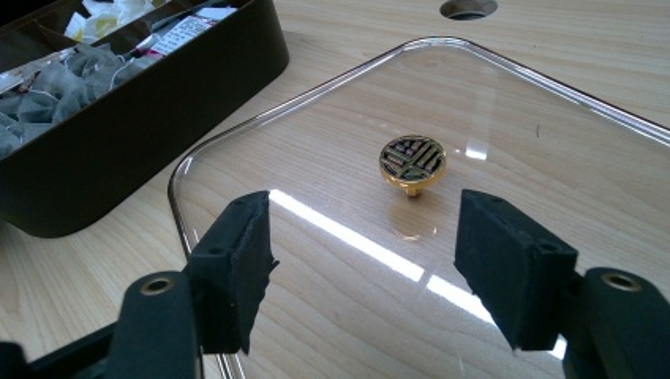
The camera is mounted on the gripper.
- depth from camera for the lid knob at [411, 163]
Use mm. No need to be exact. Digits only.
= 169
- Let me check the distance from the lid knob at [411, 163] to pixel [65, 135]. Use mm. No need to be exact. Digits only.
= 193
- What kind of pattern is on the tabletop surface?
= Wood grain
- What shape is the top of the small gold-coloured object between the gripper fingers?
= Round
- What's the range from the camera to pixel [150, 239] (mm)? No need to be exact. Digits only.
= 209
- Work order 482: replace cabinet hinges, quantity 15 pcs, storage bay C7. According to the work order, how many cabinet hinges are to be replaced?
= 15 pcs
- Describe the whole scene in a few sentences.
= Two black gripper fingers reach over a clear, shiny-edged lid or tray with a small gold and dark knob on it. It rests on a light wooden table, and a dark container holding packets and what look like tea bags sits at the upper left.
